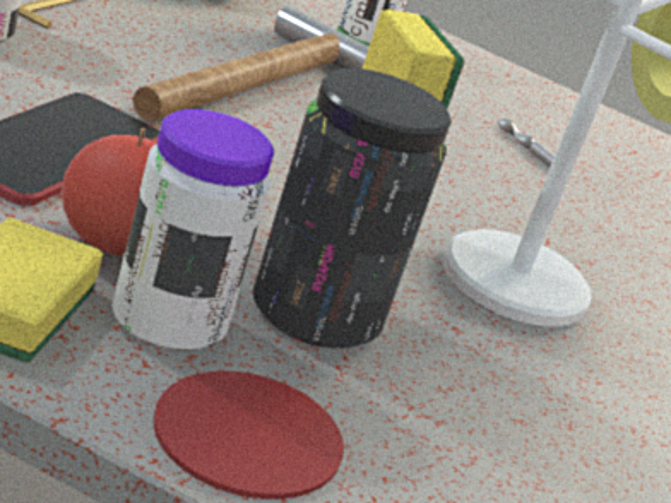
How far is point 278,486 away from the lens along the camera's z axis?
25.01 inches

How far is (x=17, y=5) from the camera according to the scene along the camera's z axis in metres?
0.984

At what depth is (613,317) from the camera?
895 millimetres

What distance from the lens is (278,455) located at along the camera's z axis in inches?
25.82

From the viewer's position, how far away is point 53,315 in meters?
0.684

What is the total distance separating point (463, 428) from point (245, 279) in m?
0.167

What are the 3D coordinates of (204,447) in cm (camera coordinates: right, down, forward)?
(-6.3, 9.6, 64.6)

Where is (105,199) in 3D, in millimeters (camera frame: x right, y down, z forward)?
(-126, -29, 744)

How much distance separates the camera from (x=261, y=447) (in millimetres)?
658

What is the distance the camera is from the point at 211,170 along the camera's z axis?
0.660 meters

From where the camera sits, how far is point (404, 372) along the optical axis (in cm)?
76.1

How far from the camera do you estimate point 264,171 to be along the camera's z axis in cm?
67.8

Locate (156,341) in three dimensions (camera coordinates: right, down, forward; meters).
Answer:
(-0.094, 0.048, 0.706)

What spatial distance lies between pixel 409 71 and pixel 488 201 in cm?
24.2
